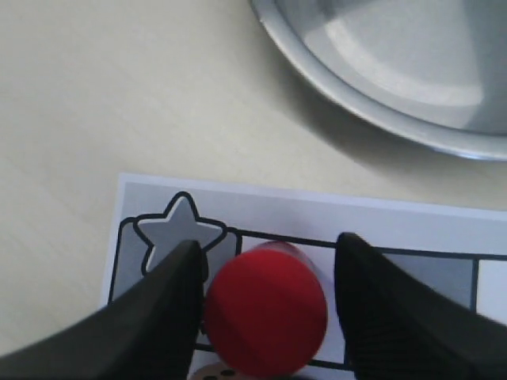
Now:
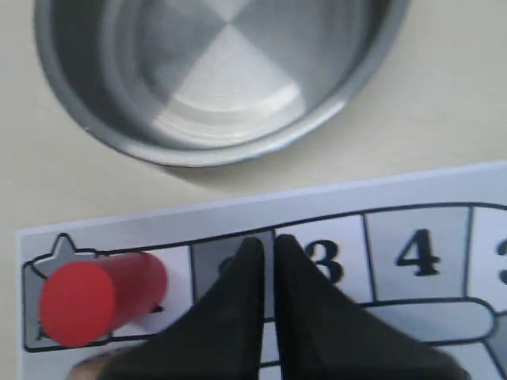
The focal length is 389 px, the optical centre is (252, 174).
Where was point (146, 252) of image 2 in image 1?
[293, 245]
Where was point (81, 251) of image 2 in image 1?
[204, 221]
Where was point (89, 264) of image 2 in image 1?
[293, 259]
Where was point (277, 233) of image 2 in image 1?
[480, 265]
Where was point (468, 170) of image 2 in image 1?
out of view
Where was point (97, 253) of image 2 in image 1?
[224, 229]
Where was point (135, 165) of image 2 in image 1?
[297, 129]
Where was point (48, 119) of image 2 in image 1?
[191, 41]
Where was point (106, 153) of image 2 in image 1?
[261, 103]
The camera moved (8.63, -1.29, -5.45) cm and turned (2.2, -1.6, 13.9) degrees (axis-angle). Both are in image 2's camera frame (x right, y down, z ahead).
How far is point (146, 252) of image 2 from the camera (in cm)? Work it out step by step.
In image 1: (293, 245)
Lens distortion: small
Corrected for the turn = (293, 245) rotated by (-2.2, 1.6, -13.9) degrees = (322, 247)
Disparity in x = 322 - 146 = 176 px
Pixels from centre = 322 - 252 = 70 px
Depth = (focal length * move right - pixels from centre * move ahead) / disparity = (389 * 8.63 - 70 * (-5.45)) / 176 = (3357.07 - (-381.5)) / 176 = 3738.57 / 176 = 21.2 cm
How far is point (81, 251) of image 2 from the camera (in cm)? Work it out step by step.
In image 1: (204, 221)
Lens distortion: small
Corrected for the turn = (204, 221) rotated by (-2.2, 1.6, -13.9) degrees = (229, 245)
Disparity in x = 229 - 81 = 148 px
Pixels from centre = 229 - 252 = -23 px
Depth = (focal length * move right - pixels from centre * move ahead) / disparity = (389 * 8.63 - (-23) * (-5.45)) / 148 = (3357.07 - 125.35) / 148 = 3231.72 / 148 = 21.8 cm
